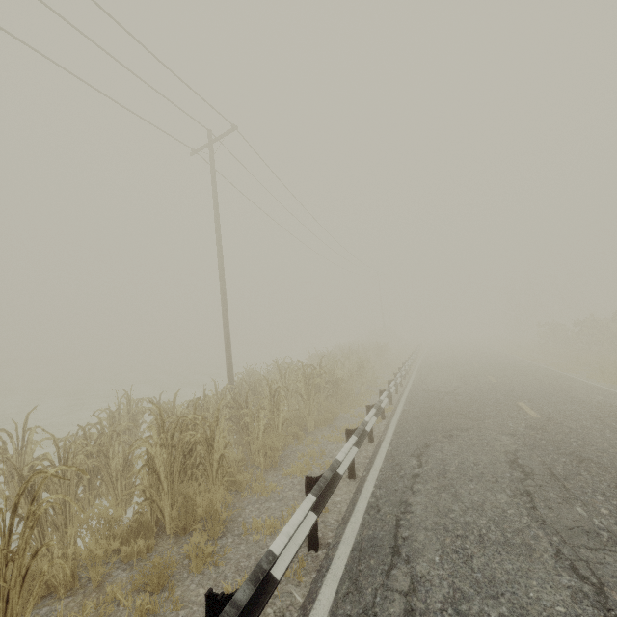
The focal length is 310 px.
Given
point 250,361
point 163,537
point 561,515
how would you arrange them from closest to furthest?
point 561,515 → point 163,537 → point 250,361

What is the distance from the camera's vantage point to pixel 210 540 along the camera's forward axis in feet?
14.2

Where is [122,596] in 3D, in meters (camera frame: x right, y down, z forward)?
(-2.07, 3.22, 3.45)

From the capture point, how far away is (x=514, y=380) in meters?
13.8

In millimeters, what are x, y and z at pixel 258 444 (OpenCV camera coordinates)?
(-1055, 2898, 6555)

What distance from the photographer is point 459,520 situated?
4.11 metres

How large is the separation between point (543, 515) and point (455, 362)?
19.1 metres

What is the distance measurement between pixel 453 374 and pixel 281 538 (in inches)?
629

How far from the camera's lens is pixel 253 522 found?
4.54 m

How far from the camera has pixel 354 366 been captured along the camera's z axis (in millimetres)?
14117

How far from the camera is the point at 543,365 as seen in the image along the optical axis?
18.8 m

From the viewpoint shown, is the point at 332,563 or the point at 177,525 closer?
the point at 332,563

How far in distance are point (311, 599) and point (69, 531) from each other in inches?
115

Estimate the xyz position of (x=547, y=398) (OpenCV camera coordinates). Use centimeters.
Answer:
(789, 298, 1020)

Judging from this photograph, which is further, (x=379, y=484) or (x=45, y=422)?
(x=45, y=422)

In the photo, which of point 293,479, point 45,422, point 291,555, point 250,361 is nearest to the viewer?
point 291,555

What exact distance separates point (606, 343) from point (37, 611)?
30708 millimetres

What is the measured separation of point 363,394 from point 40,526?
10611mm

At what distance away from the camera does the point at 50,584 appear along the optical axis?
3486 millimetres

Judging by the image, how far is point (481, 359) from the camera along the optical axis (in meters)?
23.2

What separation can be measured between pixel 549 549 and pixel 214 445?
4.49 meters

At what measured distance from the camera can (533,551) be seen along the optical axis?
343 cm

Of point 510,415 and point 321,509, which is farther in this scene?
point 510,415
